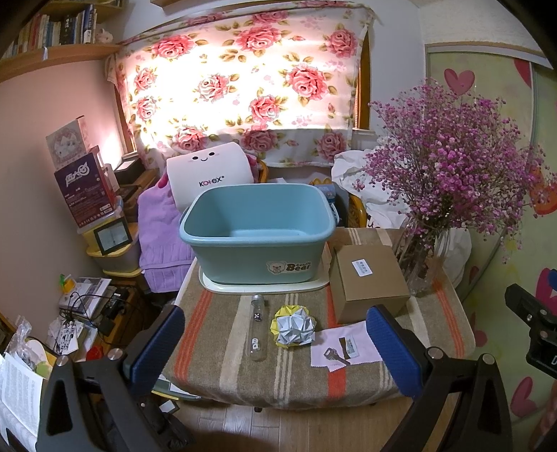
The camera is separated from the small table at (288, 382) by 31.7 cm.
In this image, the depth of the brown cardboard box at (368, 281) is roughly 38.4 cm.
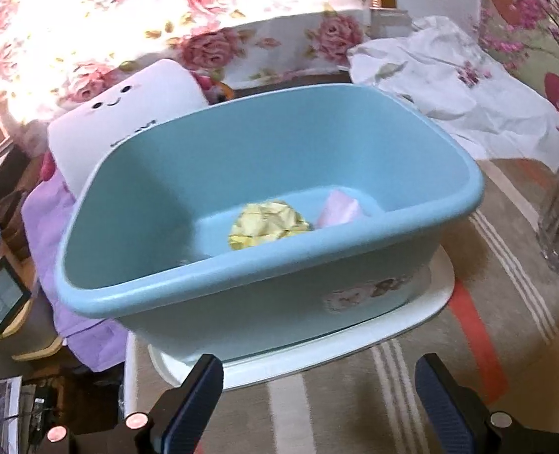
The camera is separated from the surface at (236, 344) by 24.1 cm.
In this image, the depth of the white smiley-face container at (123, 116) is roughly 58.6 cm.
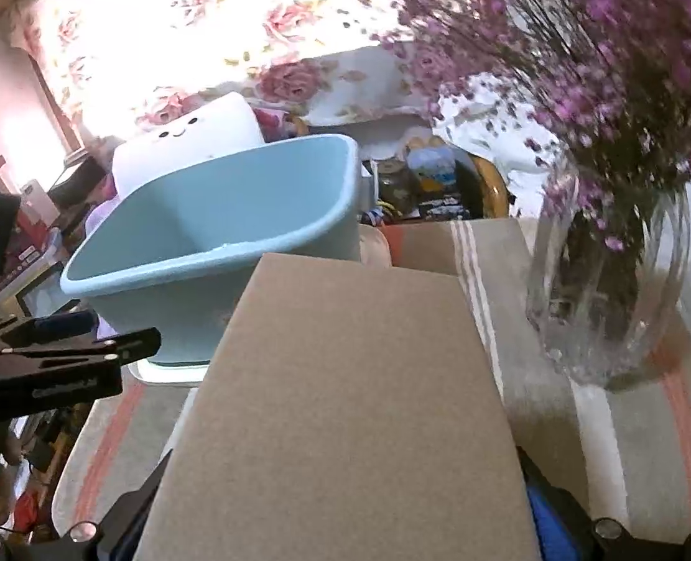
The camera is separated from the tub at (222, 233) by 54.7 cm.
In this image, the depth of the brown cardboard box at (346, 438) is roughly 8.3 cm.
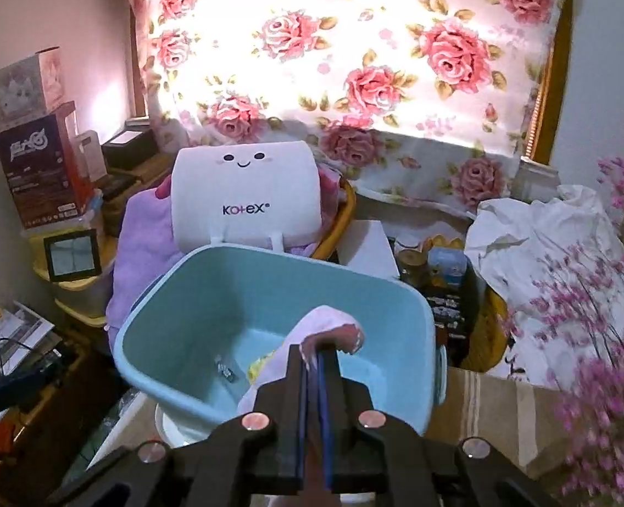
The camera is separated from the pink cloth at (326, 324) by 12.3 cm.
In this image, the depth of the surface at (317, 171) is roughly 78.6 cm.
